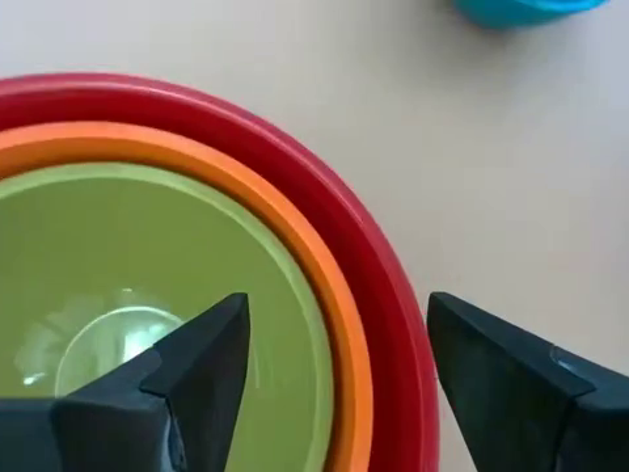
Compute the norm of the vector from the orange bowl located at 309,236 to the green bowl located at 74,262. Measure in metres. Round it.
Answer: It's about 0.11 metres.
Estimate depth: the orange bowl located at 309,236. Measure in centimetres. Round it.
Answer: That's 18 centimetres.
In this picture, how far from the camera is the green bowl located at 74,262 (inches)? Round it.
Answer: Maybe 8 inches.
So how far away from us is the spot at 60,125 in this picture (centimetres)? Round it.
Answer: Looks like 17 centimetres.
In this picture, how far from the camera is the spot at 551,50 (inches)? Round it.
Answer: Roughly 15 inches.
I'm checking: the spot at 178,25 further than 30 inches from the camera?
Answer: No
